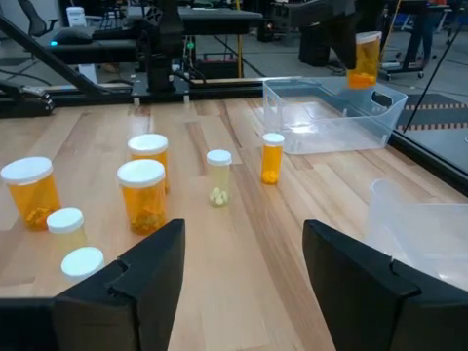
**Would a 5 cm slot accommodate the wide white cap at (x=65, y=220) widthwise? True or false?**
true

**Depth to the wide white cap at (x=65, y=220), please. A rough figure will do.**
around 0.25 m

